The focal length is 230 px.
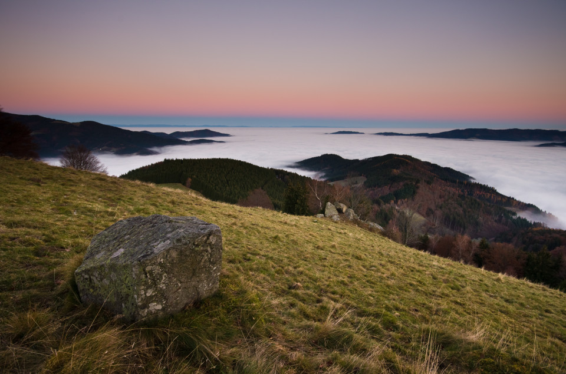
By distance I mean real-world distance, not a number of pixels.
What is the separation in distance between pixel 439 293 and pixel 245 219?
1107 cm

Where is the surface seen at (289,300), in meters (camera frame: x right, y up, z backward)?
(0.19, -3.19, -6.39)

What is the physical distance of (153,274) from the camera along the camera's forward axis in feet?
12.6

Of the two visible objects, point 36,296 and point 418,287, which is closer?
point 36,296

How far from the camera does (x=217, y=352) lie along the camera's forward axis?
135 inches

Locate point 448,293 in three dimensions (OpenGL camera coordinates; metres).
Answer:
(6.77, -4.33, -9.30)

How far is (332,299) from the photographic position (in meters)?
7.09

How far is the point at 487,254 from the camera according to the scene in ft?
199

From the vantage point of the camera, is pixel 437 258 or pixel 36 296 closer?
pixel 36 296

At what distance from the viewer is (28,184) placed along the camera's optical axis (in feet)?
42.7

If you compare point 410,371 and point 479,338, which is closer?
point 410,371

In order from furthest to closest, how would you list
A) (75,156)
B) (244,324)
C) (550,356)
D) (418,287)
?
(75,156)
(418,287)
(550,356)
(244,324)

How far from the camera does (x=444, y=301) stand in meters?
8.23

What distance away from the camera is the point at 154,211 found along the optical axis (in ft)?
43.1

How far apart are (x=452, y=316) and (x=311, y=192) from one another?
63233 millimetres

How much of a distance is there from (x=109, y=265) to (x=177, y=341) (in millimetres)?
1776

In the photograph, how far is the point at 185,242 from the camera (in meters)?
4.23

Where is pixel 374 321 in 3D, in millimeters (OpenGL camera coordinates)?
(2443, -3582, -6070)

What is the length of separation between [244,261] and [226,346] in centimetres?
501

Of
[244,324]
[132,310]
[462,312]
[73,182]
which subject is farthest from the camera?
[73,182]

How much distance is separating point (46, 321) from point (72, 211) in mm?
9026

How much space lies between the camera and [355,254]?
12.6 meters

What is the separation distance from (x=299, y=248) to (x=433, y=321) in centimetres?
635
